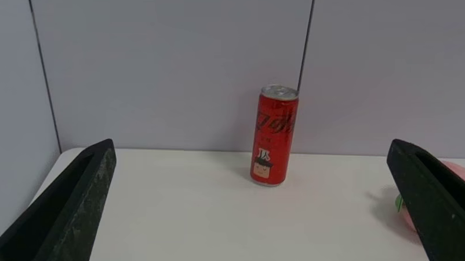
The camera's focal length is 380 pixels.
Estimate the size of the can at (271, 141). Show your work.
Physical size ≈ 15.1 cm
Edge pixels: (264, 184), (281, 86)
Apparent size = √((281 - 264)² + (184 - 86)²) = 99 px
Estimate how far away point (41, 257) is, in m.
0.075
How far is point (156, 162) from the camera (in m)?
0.634
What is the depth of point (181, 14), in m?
0.549
